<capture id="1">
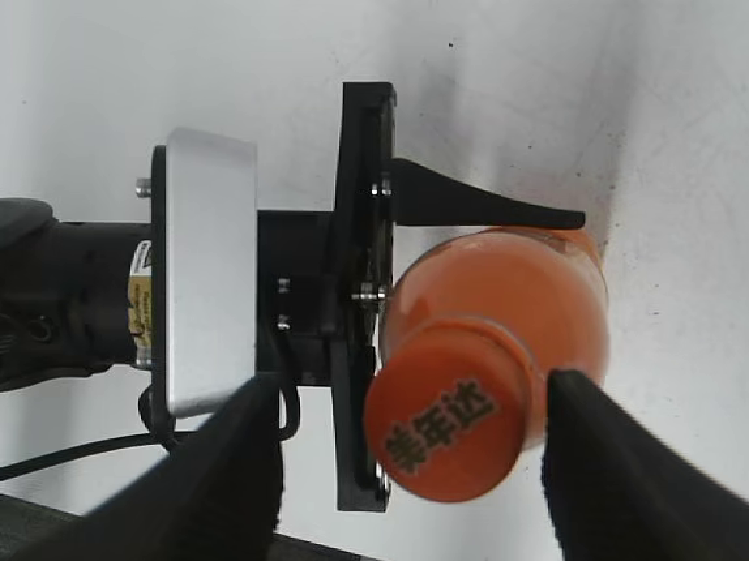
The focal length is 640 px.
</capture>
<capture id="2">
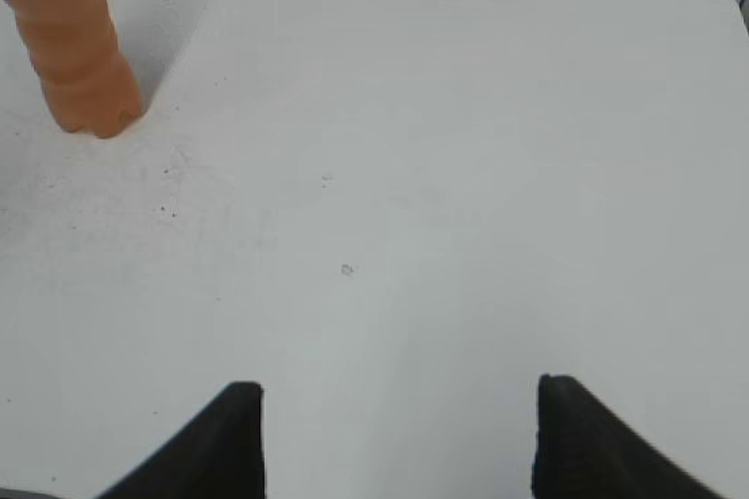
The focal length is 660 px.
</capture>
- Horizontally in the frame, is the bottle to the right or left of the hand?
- left
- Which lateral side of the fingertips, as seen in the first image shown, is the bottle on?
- right
